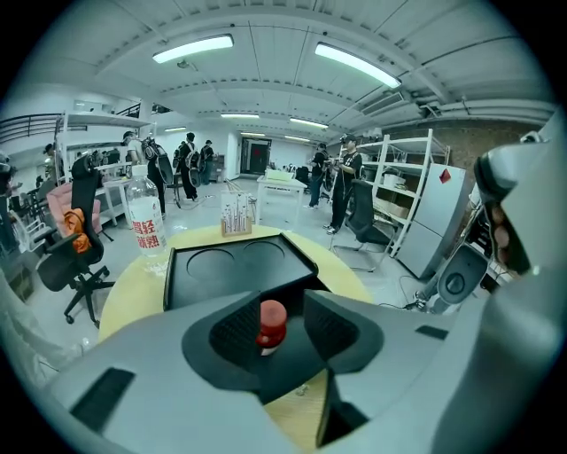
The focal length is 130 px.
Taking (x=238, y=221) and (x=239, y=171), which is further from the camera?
(x=239, y=171)

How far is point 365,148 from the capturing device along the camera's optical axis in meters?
2.66

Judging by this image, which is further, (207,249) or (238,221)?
(238,221)

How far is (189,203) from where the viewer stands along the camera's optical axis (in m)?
2.67

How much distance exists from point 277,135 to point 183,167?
371.4cm

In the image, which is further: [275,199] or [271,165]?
[271,165]

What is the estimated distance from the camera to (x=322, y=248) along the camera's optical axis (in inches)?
17.42

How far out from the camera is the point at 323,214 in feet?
10.53

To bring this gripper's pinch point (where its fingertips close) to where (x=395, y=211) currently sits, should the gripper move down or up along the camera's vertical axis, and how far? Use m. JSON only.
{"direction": "up", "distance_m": 0.297}

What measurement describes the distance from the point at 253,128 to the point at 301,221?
4.55m

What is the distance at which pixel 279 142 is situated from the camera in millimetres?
4685

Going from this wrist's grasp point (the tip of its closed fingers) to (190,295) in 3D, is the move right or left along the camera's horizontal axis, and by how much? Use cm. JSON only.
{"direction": "left", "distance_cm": 13.6}

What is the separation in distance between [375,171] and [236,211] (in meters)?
3.33

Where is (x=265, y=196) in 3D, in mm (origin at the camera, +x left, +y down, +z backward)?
(228, -390, -1689)

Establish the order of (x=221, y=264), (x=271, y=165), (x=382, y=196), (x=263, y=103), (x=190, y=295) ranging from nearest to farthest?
(x=190, y=295) < (x=221, y=264) < (x=382, y=196) < (x=263, y=103) < (x=271, y=165)

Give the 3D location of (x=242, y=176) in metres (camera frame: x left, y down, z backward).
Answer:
(1.681, -2.054, -5.200)

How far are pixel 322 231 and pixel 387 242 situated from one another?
3.785ft

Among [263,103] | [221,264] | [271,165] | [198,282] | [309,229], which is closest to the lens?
[198,282]

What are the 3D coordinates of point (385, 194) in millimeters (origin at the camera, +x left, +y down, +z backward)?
(-2322, -722, -2541)

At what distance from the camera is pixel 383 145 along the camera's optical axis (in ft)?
6.51

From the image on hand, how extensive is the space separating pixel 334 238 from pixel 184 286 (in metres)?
2.21

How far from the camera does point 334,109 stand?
2.85m

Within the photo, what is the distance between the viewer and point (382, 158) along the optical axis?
2.05 metres

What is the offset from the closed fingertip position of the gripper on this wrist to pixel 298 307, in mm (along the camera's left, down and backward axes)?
(-19, 91, -106)

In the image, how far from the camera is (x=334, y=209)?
2.25 metres

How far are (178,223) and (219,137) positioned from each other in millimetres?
4190

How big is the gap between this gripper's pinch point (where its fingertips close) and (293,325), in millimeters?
134
